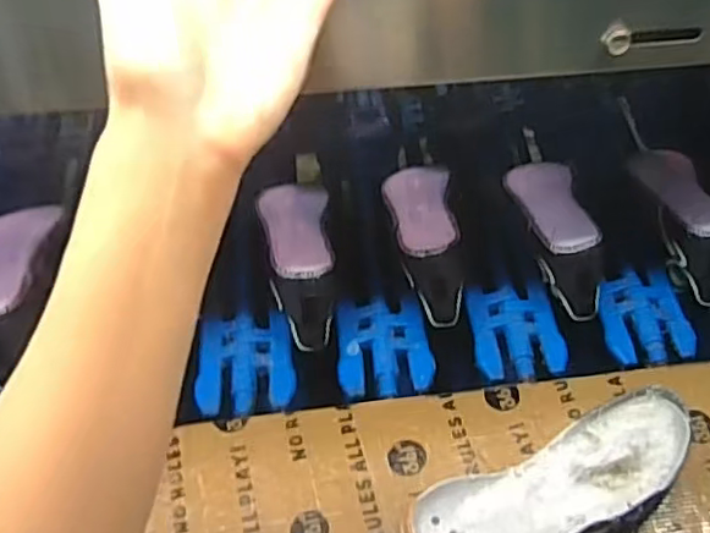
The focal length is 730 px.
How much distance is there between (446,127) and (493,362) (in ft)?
1.333

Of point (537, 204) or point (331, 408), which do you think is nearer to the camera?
point (331, 408)

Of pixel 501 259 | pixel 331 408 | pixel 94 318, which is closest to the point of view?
pixel 94 318

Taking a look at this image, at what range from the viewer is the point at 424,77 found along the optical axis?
0.905m

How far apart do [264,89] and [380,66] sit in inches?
20.25

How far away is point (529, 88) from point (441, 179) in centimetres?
32.0

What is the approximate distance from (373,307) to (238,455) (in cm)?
22.0

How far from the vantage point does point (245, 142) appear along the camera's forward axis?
33.7 centimetres

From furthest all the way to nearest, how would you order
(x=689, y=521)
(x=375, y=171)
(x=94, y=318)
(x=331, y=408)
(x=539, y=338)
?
(x=375, y=171)
(x=539, y=338)
(x=331, y=408)
(x=689, y=521)
(x=94, y=318)

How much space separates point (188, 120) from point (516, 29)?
0.857m

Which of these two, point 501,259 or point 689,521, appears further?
point 501,259

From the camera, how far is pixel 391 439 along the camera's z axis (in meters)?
0.639

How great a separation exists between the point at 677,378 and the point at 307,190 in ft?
1.451

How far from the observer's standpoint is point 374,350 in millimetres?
746

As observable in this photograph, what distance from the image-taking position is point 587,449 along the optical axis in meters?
0.582

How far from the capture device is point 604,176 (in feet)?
3.093

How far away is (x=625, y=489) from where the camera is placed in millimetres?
564

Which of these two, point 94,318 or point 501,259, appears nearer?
point 94,318

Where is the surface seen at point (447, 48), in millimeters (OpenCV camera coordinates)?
(131, -293, 1020)

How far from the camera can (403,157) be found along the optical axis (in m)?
0.916

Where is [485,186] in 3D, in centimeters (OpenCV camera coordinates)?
(16.3, -9.7, 89.4)

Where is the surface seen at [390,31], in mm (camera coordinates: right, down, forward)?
(43, -249, 817)

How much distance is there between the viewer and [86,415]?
0.988 feet
